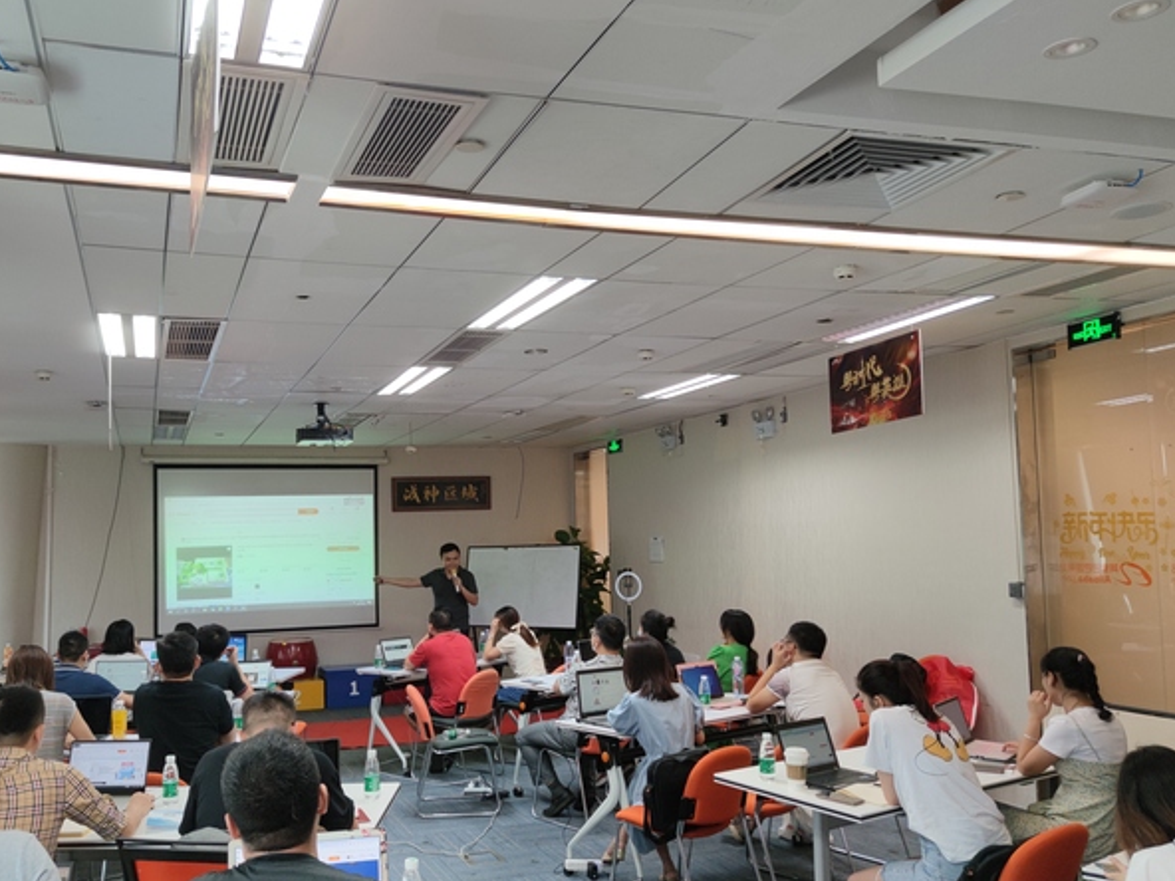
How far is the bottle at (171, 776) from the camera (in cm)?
395.7
